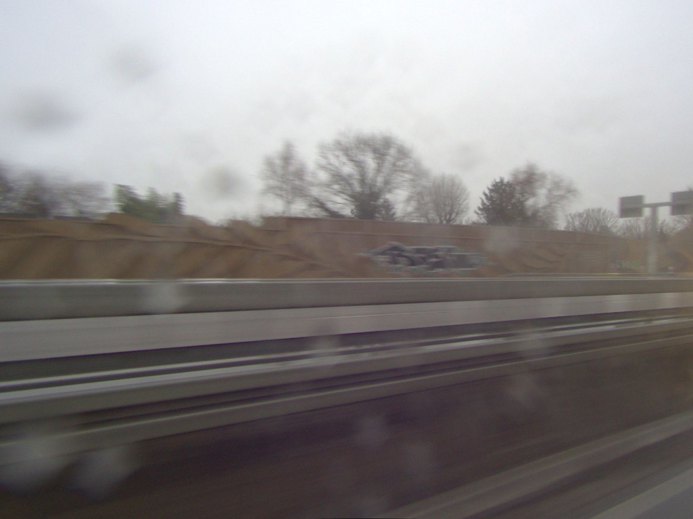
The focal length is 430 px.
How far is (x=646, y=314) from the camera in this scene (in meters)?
5.62

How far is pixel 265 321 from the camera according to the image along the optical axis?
3.04m

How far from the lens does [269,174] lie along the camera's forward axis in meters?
42.7

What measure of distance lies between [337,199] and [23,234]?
104 ft

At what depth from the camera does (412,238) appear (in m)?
27.5

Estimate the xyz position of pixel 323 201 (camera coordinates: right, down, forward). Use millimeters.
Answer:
(-2155, -5291, 40500)

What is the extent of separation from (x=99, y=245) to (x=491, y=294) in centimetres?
2241

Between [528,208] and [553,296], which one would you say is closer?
[553,296]

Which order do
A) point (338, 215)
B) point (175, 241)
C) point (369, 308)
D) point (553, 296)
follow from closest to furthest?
point (369, 308)
point (553, 296)
point (175, 241)
point (338, 215)

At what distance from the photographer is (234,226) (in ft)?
78.1

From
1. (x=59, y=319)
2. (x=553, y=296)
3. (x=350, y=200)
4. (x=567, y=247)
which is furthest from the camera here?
(x=350, y=200)

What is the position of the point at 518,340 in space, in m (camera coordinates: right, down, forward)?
(1.59, 0.71, 3.84)

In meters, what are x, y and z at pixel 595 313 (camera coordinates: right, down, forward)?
(3.56, 0.75, 5.91)

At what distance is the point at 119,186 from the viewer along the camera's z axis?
5199cm

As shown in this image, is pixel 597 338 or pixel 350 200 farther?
pixel 350 200

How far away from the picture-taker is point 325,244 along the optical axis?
25566mm

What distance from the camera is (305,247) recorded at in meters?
25.1

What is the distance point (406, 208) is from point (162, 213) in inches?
1157

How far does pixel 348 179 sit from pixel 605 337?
40314 mm

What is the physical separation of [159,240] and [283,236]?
6440 mm

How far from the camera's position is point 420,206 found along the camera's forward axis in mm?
42243

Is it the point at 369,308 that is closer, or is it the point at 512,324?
the point at 369,308

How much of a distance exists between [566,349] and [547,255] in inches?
1180
